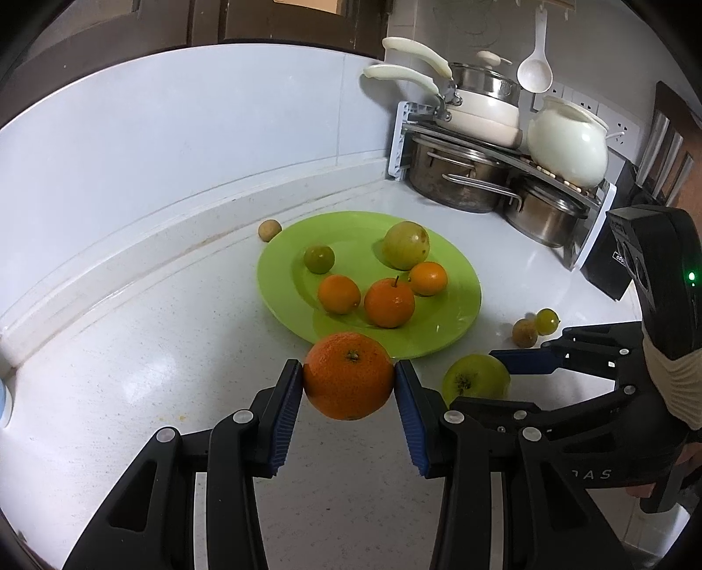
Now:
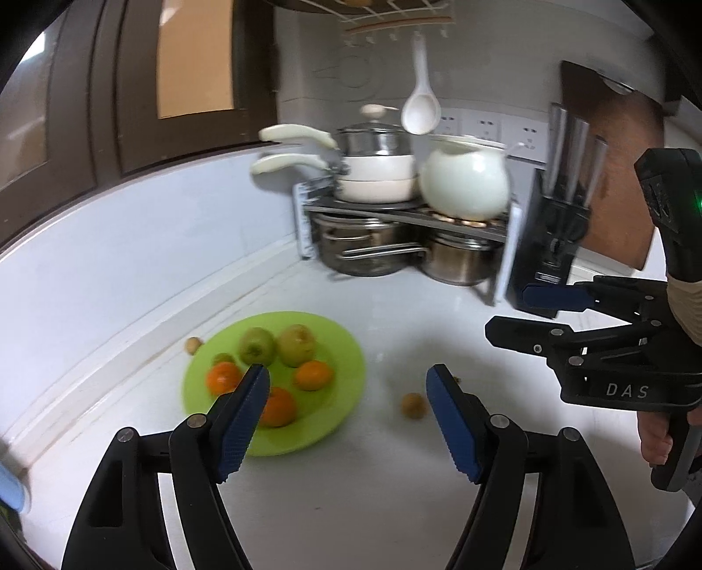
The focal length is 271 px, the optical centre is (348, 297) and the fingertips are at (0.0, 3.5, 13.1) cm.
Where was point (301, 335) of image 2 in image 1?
[419, 232]
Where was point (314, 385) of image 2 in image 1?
[430, 288]
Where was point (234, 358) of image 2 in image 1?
[331, 248]
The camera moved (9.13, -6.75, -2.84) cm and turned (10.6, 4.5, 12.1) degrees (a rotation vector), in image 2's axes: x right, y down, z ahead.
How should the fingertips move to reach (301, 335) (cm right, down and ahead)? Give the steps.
In image 1: (419, 232)
Lens distortion: small
Corrected for the turn = (419, 232) rotated by (-10.6, -4.5, -12.1) degrees = (386, 273)
Shift in x = 386 - 301 = 85 px
Pixels from centre = 386 - 348 = 38 px
Depth = (focal length · move right - pixels from centre · move ahead) / shift = (271 · 9.13 - 38 · (-2.84)) / 85 = (2474.23 - (-107.92)) / 85 = 2582.15 / 85 = 30.4 cm
Right of the camera = (x - centre x) · depth / focal length = (301 - 348) · 30.4 / 271 = -5.3 cm
Down from the camera = (y - centre y) · depth / focal length = (335 - 297) · 30.4 / 271 = 4.3 cm
From the fingertips = (right, down, depth) - fingertips = (-5.3, 4.3, 30.4) - (0.0, 3.5, 13.1) = (-5.3, 0.8, 17.3) cm
Between the fingers? no
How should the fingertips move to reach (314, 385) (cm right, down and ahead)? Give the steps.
In image 1: (430, 288)
Lens distortion: small
Corrected for the turn = (430, 288) rotated by (-10.6, -4.5, -12.1) degrees = (409, 323)
Shift in x = 409 - 314 = 95 px
Pixels from centre = 409 - 348 = 61 px
Depth = (focal length · move right - pixels from centre · move ahead) / shift = (271 · 9.13 - 61 · (-2.84)) / 95 = (2474.23 - (-173.24)) / 95 = 2647.47 / 95 = 27.9 cm
Right of the camera ≈ -3.6 cm
Down from the camera ≈ 9.4 cm
From the fingertips = (right, down, depth) - fingertips = (-3.6, 9.4, 27.9) - (0.0, 3.5, 13.1) = (-3.6, 5.9, 14.8) cm
Between the fingers? no
